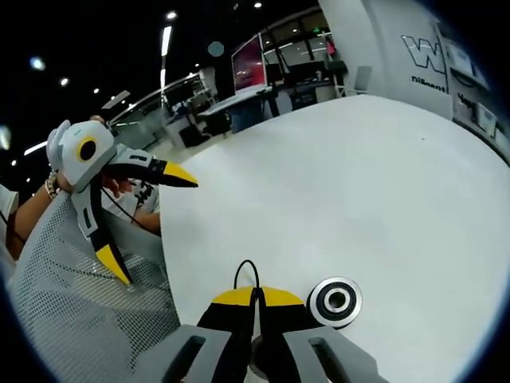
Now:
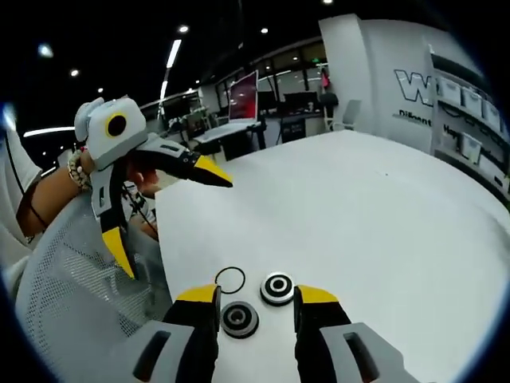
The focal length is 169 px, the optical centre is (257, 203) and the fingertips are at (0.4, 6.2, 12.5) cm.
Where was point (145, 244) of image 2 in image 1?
[143, 242]
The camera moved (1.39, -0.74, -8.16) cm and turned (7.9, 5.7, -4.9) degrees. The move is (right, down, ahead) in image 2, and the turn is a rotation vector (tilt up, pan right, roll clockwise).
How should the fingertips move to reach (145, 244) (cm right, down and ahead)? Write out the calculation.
Same point in image 1: (143, 242)
Lens distortion: significant, but it mostly cancels in the depth
Corrected for the turn = (143, 242) rotated by (-7.9, -5.7, 4.9) degrees = (107, 260)
Disparity in x = 107 - 145 = -38 px
Pixels from centre = 107 - 257 = -150 px
Depth = (focal length × move right - pixels from centre × move ahead) / disparity = (169 × 1.39 - (-150) × (-8.16)) / (-38) = (234.91 - 1224) / (-38) = -989.09 / (-38) = 26.0 cm
Right of the camera ≈ -21.0 cm
Down from the camera ≈ 7.6 cm
Offset = (right, down, depth) - fingertips = (-21.0, 7.6, 26.0) - (0.4, 6.2, 12.5) = (-21.4, 1.4, 13.5) cm
Between the fingers? no
